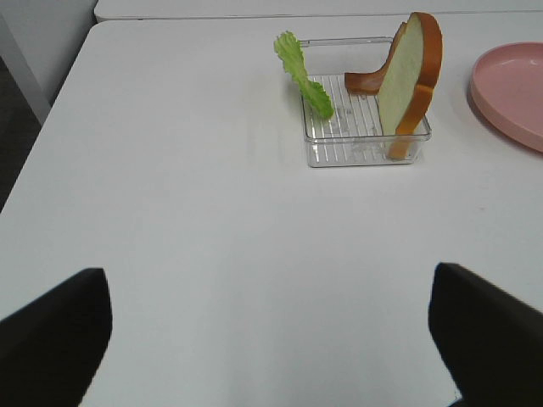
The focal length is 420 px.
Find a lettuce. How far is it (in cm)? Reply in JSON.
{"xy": [287, 47], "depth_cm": 50.6}
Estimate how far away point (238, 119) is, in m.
0.53
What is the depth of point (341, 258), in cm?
40.2
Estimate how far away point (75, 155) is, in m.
0.49
